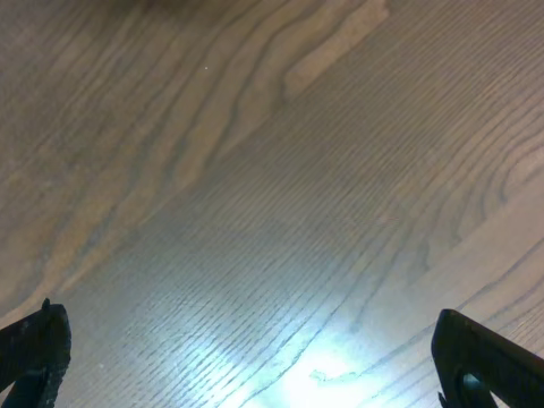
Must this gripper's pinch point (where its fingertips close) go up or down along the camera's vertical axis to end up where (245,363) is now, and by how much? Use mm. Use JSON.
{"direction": "down", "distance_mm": 92}

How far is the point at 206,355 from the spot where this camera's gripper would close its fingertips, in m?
0.21

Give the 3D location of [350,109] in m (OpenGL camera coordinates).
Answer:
(0.059, 0.072, -0.282)

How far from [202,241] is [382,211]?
14.2cm

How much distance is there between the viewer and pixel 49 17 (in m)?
0.24

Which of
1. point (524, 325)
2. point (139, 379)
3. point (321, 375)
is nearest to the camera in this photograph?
point (139, 379)

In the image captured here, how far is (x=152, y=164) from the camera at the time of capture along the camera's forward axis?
26.4 cm

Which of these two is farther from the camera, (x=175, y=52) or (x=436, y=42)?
(x=436, y=42)

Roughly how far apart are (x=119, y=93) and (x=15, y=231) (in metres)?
0.13

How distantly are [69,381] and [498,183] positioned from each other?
37.3 cm

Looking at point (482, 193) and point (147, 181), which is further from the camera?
point (482, 193)

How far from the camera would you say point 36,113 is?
249 mm

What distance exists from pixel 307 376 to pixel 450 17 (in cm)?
30.3

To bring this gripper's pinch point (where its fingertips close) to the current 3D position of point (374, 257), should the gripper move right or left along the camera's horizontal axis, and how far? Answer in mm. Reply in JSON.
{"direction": "right", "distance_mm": 87}

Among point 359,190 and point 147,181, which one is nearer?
point 147,181

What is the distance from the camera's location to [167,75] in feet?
0.85

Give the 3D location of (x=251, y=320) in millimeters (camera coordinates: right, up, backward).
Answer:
(-17, -91, -288)

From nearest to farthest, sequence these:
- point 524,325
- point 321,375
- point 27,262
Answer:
point 27,262, point 321,375, point 524,325

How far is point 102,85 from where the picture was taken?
253 millimetres

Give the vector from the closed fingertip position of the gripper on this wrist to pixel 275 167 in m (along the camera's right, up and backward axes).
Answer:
(0.008, 0.062, -0.183)

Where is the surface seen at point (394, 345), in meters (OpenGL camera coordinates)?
(0.101, -0.116, -0.309)

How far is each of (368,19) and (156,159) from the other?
0.619 feet

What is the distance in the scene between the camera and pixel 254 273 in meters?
0.28

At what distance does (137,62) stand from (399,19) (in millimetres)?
197

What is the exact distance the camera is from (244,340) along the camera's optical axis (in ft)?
0.95

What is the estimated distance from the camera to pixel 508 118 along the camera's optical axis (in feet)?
0.99

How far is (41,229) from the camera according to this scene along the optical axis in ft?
0.84
